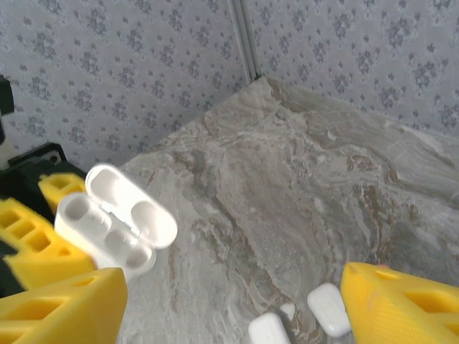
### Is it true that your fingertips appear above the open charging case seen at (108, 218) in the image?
No

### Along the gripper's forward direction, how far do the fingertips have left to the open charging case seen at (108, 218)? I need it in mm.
About 49 mm

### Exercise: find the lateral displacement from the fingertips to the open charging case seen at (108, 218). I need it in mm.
64 mm to the left

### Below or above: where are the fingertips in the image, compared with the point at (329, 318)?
Above

